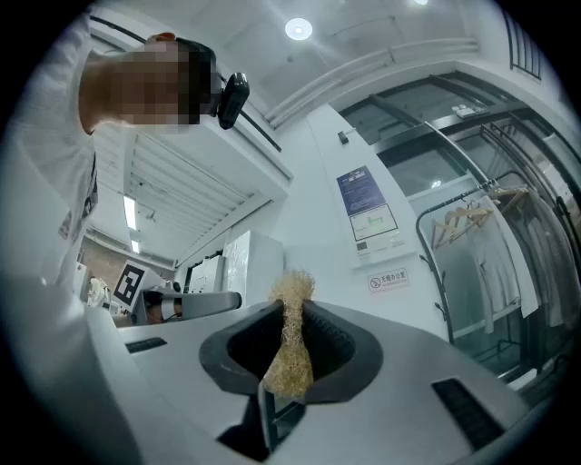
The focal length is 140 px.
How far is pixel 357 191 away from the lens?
1.059 meters

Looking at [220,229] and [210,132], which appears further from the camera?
[220,229]

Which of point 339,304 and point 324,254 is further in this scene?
point 324,254

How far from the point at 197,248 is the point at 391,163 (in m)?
4.165

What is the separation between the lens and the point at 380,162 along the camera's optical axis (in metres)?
1.011

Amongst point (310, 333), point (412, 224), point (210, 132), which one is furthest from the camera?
point (210, 132)

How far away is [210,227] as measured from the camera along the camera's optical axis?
2.635m

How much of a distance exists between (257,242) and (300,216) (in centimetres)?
55.0

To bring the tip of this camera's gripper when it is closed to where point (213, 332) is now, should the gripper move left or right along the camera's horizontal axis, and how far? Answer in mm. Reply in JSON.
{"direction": "left", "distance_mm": 33}

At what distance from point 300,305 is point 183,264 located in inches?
215.36

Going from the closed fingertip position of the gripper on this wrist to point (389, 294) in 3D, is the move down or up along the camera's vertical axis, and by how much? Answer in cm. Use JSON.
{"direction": "down", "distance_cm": 32.2}

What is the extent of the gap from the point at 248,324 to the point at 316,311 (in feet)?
0.141

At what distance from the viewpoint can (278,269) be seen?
3.680 ft

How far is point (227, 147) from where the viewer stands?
1.103 metres

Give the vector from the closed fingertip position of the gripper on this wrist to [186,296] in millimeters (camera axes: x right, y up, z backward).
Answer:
(-126, -27, -32)

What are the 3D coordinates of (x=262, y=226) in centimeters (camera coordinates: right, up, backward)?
(-38.2, 8.3, -174.4)

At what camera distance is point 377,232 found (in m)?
0.840

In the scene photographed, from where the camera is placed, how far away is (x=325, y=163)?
4.777ft

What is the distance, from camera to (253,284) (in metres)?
0.887

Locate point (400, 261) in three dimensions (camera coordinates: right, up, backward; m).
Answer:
(0.678, -0.176, -0.719)

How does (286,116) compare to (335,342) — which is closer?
(335,342)

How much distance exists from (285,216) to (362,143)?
3.845 feet

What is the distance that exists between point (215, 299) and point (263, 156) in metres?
1.673

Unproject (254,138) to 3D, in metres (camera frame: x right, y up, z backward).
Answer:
(-0.410, 1.029, -1.290)

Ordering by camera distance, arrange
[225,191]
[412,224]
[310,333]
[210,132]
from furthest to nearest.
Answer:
[225,191] > [210,132] > [412,224] > [310,333]

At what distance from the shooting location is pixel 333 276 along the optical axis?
95.7 centimetres

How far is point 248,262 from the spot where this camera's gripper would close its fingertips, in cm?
88.8
